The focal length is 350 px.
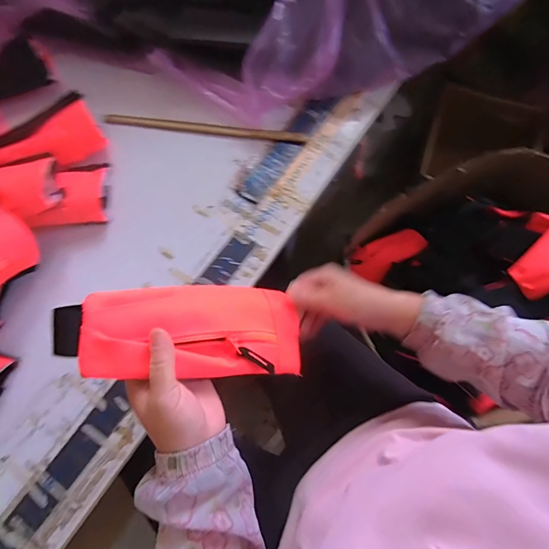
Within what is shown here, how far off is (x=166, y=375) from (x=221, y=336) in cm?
6.7

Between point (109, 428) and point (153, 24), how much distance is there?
1.992 feet

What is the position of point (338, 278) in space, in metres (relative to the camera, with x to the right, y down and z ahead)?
(0.077, 0.005, 0.421)

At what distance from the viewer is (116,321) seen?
299 millimetres

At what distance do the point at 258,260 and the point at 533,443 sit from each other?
0.365 m

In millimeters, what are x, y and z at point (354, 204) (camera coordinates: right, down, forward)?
(256, -225, 1117)

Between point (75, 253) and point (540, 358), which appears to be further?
point (75, 253)

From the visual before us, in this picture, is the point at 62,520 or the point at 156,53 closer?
the point at 62,520

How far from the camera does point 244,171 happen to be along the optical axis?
54.9 cm

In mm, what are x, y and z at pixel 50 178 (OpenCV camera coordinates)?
(-297, -127, 460)

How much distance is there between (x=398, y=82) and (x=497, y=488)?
22.56 inches

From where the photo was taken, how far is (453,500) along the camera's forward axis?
241 millimetres

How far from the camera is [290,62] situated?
51.7 centimetres

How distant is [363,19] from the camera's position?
51.2cm

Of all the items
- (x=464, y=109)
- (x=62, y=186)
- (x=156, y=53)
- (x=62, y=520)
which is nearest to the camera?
(x=62, y=520)

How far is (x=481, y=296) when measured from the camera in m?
0.778

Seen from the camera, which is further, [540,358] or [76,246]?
[76,246]

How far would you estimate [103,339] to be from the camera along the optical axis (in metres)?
0.291

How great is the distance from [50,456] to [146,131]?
48.6 centimetres

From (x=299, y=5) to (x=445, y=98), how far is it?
0.797 meters

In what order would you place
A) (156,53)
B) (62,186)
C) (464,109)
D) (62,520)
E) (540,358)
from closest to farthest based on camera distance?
(540,358), (62,520), (62,186), (156,53), (464,109)

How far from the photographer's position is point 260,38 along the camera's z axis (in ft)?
1.654

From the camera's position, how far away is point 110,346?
29.2 centimetres
